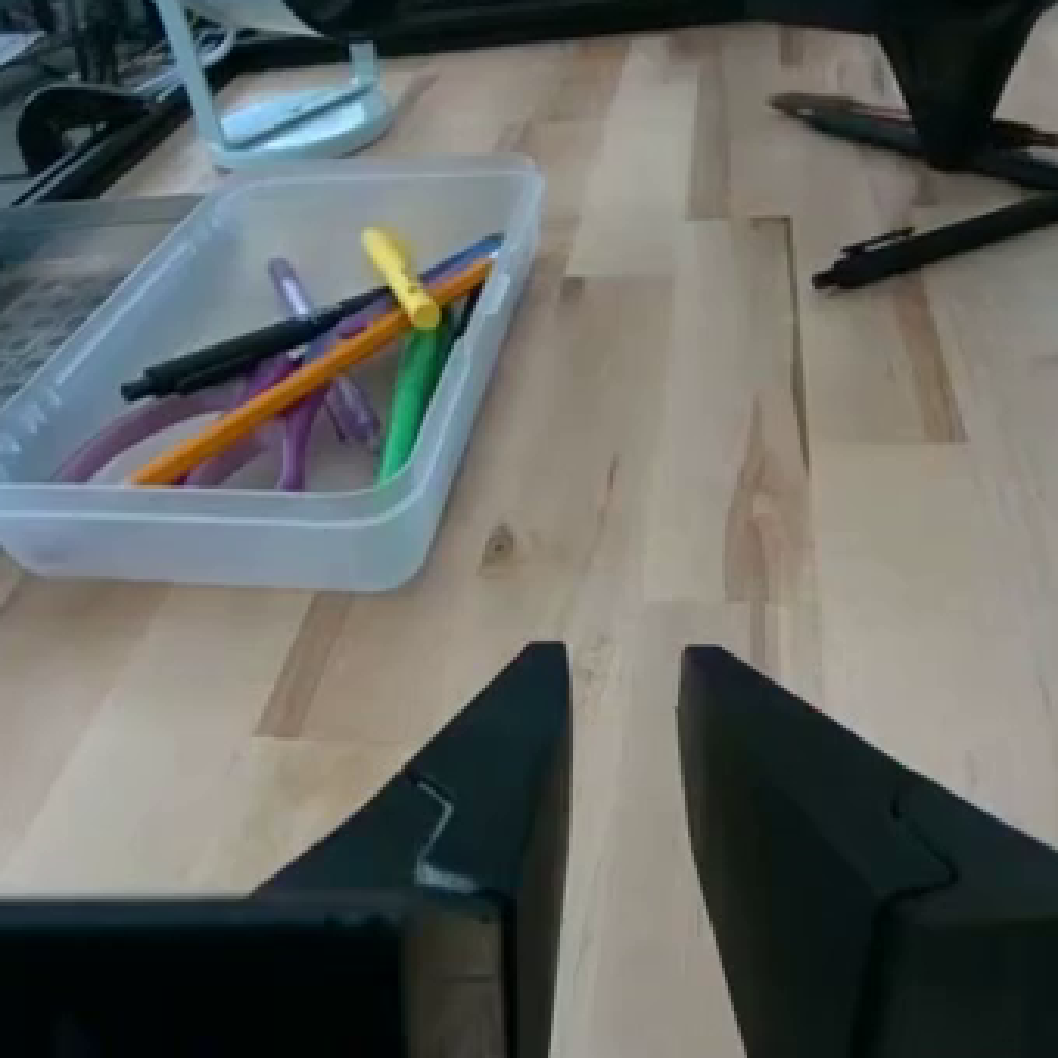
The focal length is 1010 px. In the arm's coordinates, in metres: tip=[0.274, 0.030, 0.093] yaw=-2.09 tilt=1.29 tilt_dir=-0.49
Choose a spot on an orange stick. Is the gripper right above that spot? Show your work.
Orange stick: pixel (234, 424)
Going straight down, the gripper lands: below the image
Error right in the image ≈ -0.105 m
Error up in the image ≈ 0.173 m
Image right, in the arm's axes = (cos(yaw), sin(yaw)) = (cos(-2.09), sin(-2.09)) = (-0.496, -0.868)
Image up, in the arm's axes = (-sin(yaw), cos(yaw)) = (0.868, -0.496)
Move = error right * image right + error up * image up = -0.105 * (-0.496, -0.868) + 0.173 * (0.868, -0.496) = (0.202, 0.005) m
Target = tip + move = (0.274, 0.030) + (0.202, 0.005) = (0.476, 0.035) m
Length of the move = sqrt(0.202^2 + 0.005^2) = 0.202 m
Lined up (within 0.02 m)? 0.202 >= 0.02, so no
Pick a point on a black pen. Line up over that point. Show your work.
Black pen: pixel (900, 250)
Going straight down, the gripper lands: below the image
Error right in the image ≈ 0.112 m
Error up in the image ≈ 0.267 m
Image right, in the arm's axes = (cos(yaw), sin(yaw)) = (cos(-2.09), sin(-2.09)) = (-0.496, -0.868)
Image up, in the arm's axes = (-sin(yaw), cos(yaw)) = (0.868, -0.496)
Move = error right * image right + error up * image up = 0.112 * (-0.496, -0.868) + 0.267 * (0.868, -0.496) = (0.176, -0.230) m
Target = tip + move = (0.274, 0.030) + (0.176, -0.230) = (0.450, -0.200) m
Length of the move = sqrt(0.176^2 + (-0.230)^2) = 0.290 m
Already lined up (within 0.02 m)? 0.290 >= 0.02, so no
